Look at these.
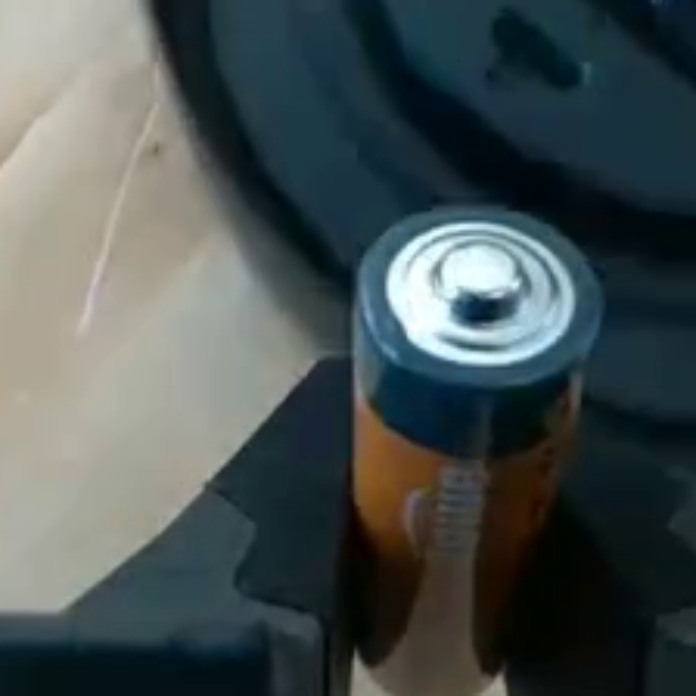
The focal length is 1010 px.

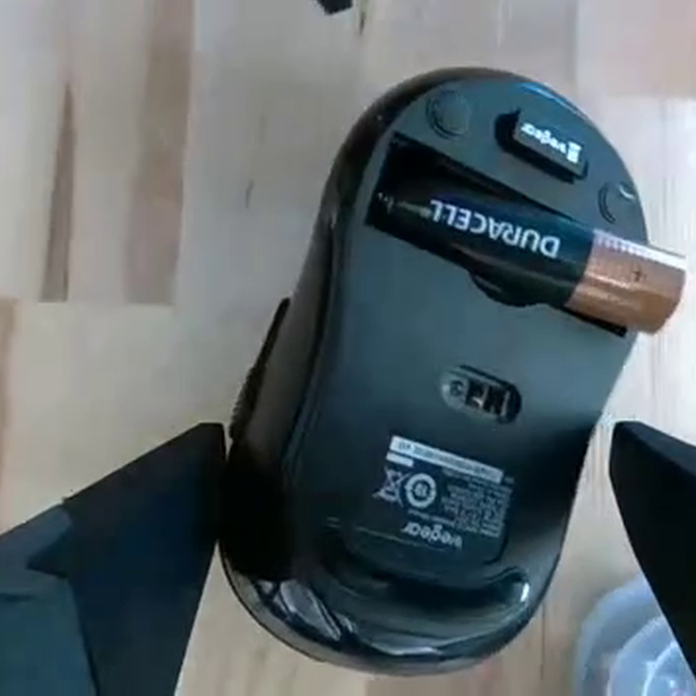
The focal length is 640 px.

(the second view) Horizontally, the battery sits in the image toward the right.
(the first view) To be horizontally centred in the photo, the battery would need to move left.
